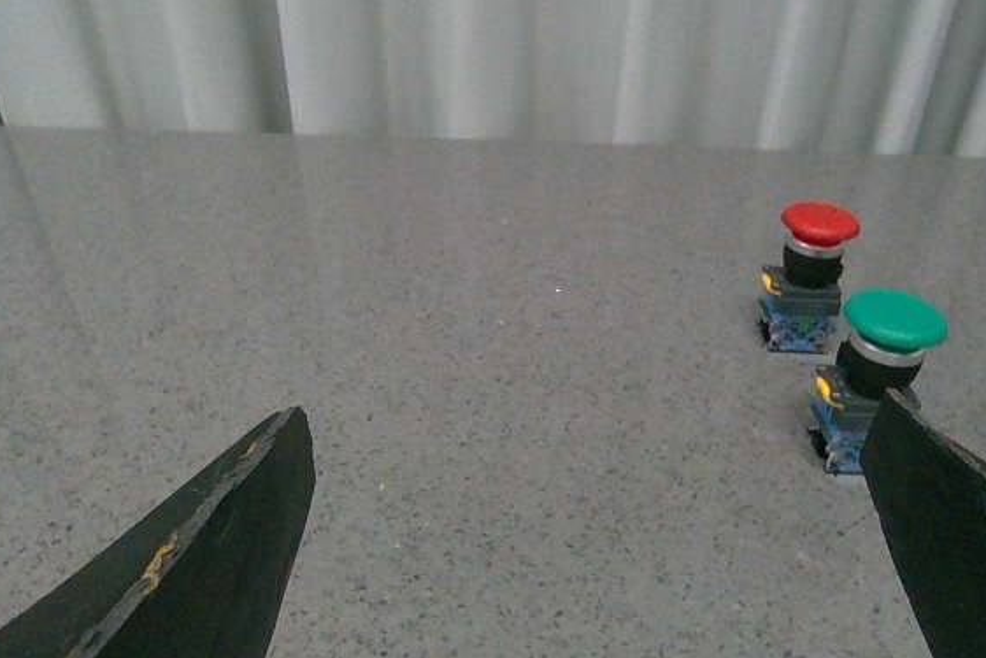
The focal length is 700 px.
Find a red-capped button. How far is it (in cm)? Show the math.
Position in the image: (820, 223)
Endpoints: (781, 217), (858, 232)
Apparent size = √((858 − 781)² + (232 − 217)²) = 78 px
Physical size ≈ 3.7 cm
Distance = focal length × physical size / apparent size = 700 × 3.7 / 78 = 33.2 cm
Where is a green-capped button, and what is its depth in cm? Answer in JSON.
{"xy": [893, 320], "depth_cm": 27.1}
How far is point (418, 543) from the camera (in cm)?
26.7
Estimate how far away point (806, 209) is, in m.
0.362
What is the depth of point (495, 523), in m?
0.276
